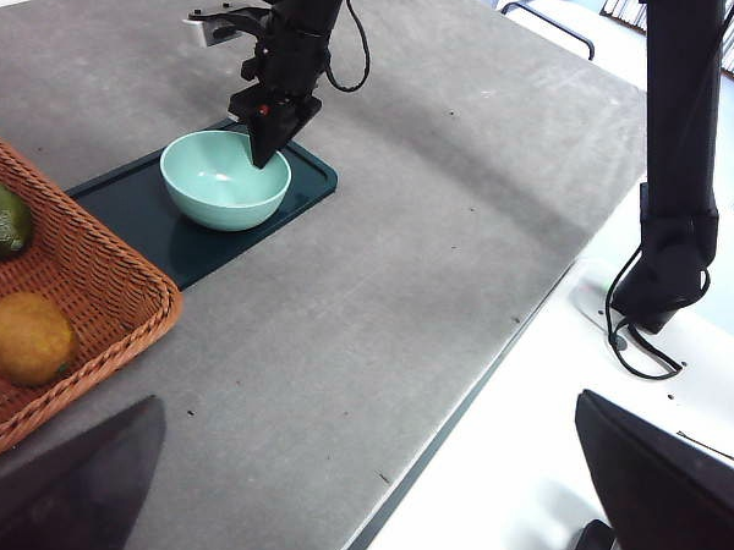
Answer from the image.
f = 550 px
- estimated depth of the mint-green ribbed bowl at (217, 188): 59 centimeters
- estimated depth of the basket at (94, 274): 46 centimeters
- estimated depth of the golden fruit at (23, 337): 39 centimeters
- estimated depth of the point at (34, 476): 9 centimeters
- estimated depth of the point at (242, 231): 57 centimeters
